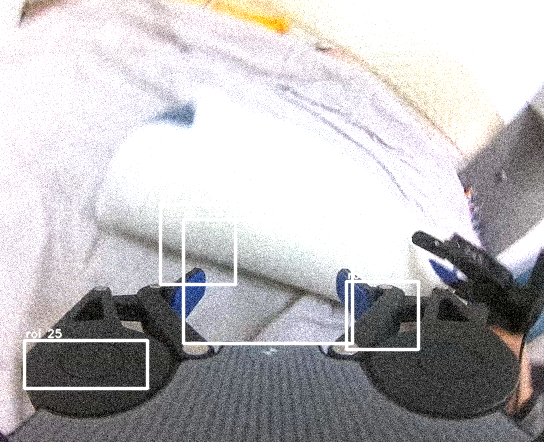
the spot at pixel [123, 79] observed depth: 30.4 cm.
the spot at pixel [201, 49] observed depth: 49.9 cm.
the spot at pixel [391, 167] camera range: 63.2 cm.
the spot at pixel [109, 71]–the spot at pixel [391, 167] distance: 67.8 cm.
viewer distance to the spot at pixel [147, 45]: 39.8 cm.
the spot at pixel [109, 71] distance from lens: 29.7 cm.
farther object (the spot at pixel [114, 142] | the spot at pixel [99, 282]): The spot at pixel [114, 142].
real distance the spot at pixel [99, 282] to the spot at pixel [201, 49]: 56.2 cm.
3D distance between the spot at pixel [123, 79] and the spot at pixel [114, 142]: 15.4 cm.
